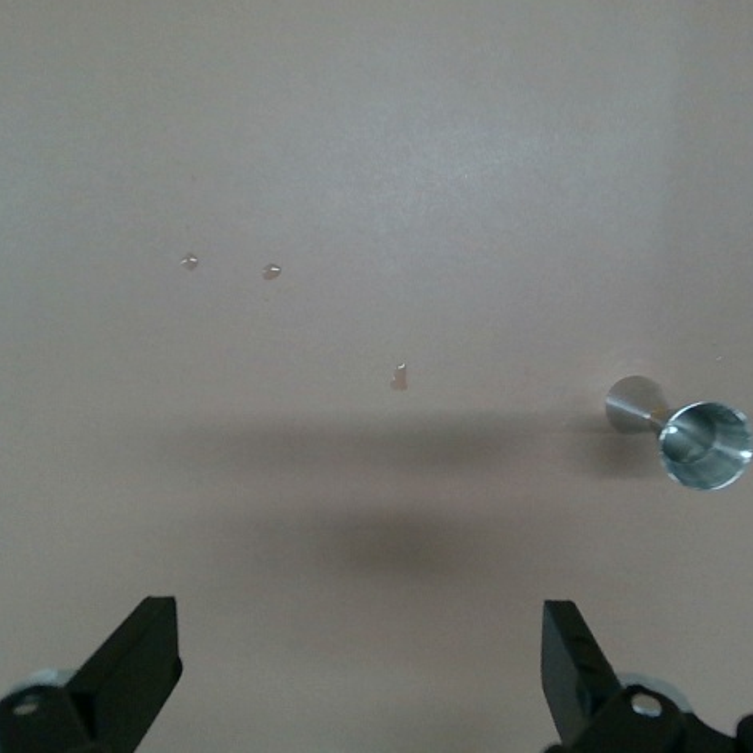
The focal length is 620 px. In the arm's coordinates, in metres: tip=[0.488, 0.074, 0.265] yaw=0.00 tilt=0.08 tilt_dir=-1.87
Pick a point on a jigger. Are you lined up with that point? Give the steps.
Jigger: pixel (718, 424)
Going straight down, the gripper lands at: (396, 401)
Offset right in the image ~ 0.184 m
Offset up in the image ~ 0.001 m
Image right, in the arm's axes = (cos(yaw), sin(yaw)) = (cos(0.00), sin(0.00)) = (1.000, 0.000)
Image up, in the arm's axes = (-sin(yaw), cos(yaw)) = (0.000, 1.000)
Move = offset right * image right + offset up * image up = 0.184 * (1.000, 0.000) + 0.001 * (0.000, 1.000) = (0.184, 0.001) m
Goal = tip + move = (0.488, 0.074) + (0.184, 0.001) = (0.672, 0.075) m
Length of the move = sqrt(0.184**2 + 0.001**2) = 0.184 m
Lined up (within 0.02 m)? 0.184 >= 0.02, so no
